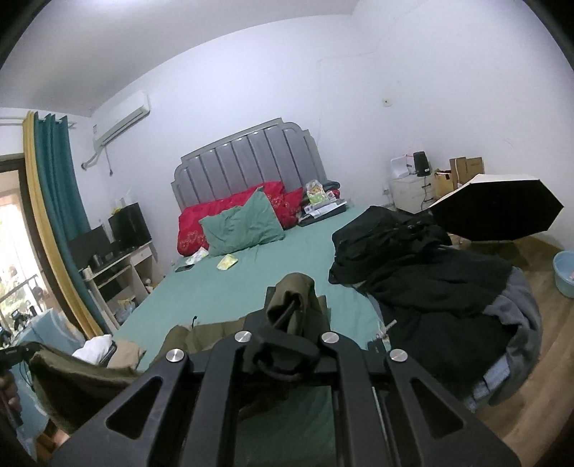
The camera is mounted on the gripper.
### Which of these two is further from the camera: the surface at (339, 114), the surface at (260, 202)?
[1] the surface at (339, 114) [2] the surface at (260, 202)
[1]

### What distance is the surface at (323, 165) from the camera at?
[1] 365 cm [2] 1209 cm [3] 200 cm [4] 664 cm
[3]

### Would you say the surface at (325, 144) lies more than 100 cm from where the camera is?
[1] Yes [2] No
[1]

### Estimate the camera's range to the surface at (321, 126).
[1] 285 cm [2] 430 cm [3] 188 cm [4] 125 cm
[3]

